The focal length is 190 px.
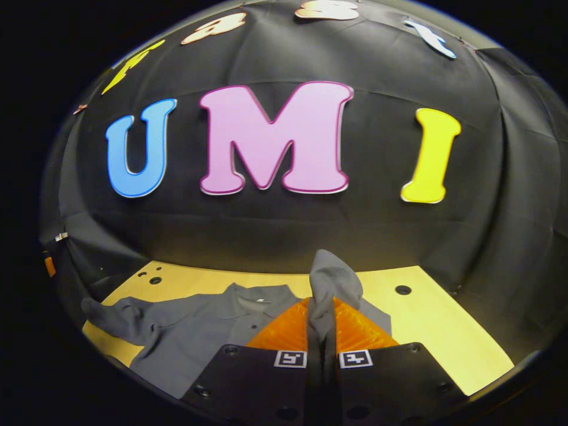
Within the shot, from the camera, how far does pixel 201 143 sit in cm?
40.5

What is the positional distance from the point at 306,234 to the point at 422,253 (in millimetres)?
432

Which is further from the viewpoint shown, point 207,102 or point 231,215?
point 231,215

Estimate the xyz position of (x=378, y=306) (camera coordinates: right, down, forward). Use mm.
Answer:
(240, 283, 400)

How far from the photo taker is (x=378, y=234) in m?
0.49

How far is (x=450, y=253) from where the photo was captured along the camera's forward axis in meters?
0.48

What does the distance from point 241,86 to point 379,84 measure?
319 mm

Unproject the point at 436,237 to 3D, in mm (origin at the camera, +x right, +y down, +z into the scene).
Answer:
(507, 92, 486)

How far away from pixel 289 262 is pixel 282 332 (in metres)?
0.50

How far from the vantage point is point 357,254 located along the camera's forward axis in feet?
1.76

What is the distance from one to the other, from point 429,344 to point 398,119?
60.0 cm

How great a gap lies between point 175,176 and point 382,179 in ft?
1.77

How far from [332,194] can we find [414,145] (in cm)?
25.9

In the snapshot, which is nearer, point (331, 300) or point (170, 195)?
point (331, 300)

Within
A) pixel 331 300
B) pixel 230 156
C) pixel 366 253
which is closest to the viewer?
pixel 331 300

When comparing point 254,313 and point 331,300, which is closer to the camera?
point 331,300

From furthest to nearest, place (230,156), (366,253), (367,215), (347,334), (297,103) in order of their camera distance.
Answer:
(366,253), (367,215), (230,156), (297,103), (347,334)

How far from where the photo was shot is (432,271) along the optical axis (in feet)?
1.73

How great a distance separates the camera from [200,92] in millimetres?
348

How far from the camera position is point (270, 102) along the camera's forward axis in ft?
1.17

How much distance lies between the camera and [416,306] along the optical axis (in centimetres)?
35.9

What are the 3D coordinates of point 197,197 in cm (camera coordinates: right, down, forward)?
(-23.4, -4.9, 47.4)

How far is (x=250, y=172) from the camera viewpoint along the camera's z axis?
429 mm
